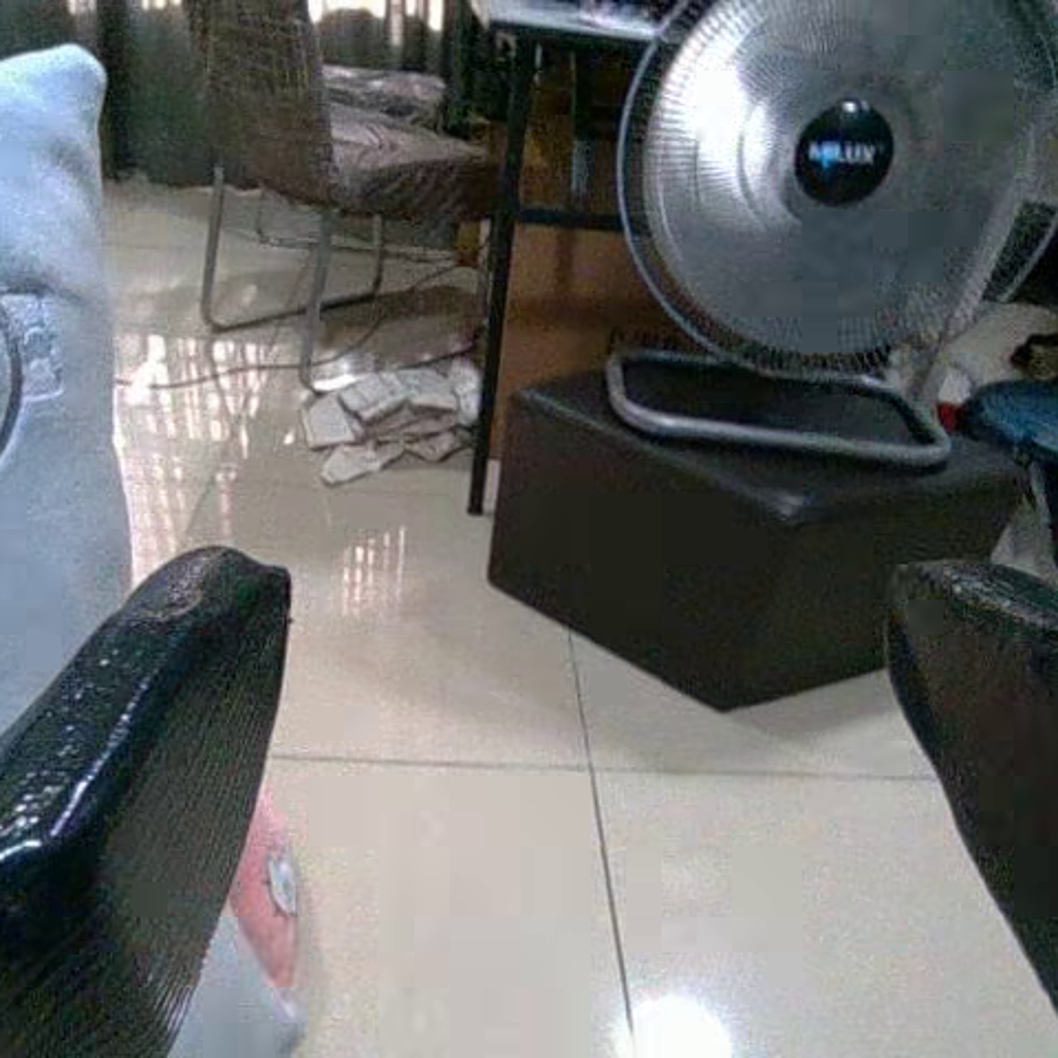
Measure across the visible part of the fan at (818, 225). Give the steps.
Real size: about 42.8 cm
Edges: (623, 216), (1047, 236)
Apparent size = sqrt((1047 - 623)^2 + (236 - 216)^2) = 424 px
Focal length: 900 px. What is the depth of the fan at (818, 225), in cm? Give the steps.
Distance = focal length * real size / apparent size = 900 * 42.8 / 424 = 90.8 cm
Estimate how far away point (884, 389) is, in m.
1.128
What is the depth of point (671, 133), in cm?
92.9
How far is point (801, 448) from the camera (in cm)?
98.0
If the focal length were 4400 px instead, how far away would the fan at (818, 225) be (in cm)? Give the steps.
Distance = focal length * real size / apparent size = 4400 * 42.8 / 424 = 444.2 cm
